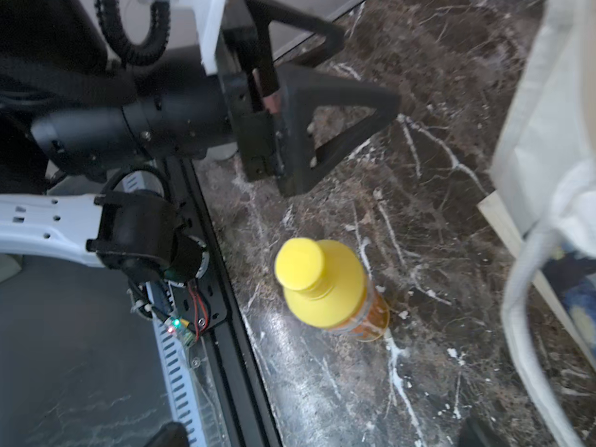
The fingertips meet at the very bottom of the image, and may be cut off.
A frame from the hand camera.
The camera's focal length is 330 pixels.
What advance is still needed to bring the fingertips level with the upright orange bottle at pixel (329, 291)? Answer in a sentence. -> The along-axis distance from the fingertips to the upright orange bottle at pixel (329, 291) works out to 3.8 inches.
